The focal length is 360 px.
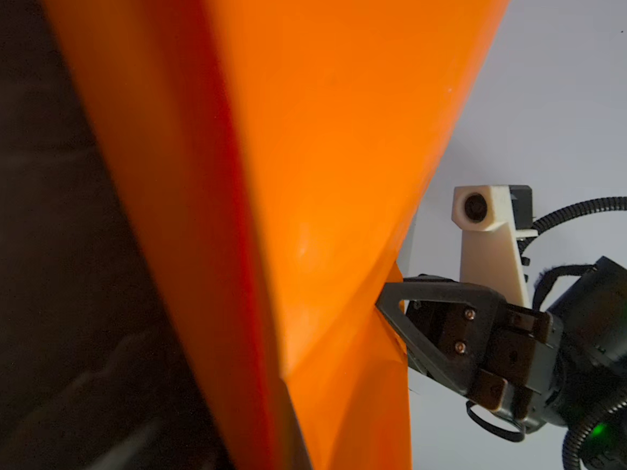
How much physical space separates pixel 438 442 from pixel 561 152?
19.34 inches

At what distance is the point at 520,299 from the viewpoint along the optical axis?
0.28 m

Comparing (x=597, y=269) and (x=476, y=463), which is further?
(x=476, y=463)

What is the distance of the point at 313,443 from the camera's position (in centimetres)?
14.2

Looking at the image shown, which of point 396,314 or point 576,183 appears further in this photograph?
point 576,183

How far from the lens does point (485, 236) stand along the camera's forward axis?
0.952 ft

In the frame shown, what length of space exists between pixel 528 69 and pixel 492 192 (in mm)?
323

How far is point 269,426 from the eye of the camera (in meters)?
0.08

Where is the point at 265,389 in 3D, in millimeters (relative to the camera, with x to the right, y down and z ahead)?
(-12, 34, 88)

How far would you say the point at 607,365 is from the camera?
0.963 ft

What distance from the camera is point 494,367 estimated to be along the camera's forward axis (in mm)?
254

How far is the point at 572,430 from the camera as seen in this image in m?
0.30

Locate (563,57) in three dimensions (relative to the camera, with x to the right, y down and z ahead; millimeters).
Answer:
(307, -211, 494)

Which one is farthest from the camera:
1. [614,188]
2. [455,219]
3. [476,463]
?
[476,463]

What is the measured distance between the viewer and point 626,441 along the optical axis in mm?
289

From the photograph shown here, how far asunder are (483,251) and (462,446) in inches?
21.02

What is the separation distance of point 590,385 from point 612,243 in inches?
12.48

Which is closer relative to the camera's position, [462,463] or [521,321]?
[521,321]

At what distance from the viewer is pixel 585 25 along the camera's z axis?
0.48 metres

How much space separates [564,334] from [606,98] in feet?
1.12

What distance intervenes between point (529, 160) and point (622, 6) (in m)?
0.18

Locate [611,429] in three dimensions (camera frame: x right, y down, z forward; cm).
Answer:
(19.5, 12.0, 29.5)

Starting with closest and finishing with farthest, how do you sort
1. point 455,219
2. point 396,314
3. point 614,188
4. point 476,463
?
point 396,314, point 455,219, point 614,188, point 476,463
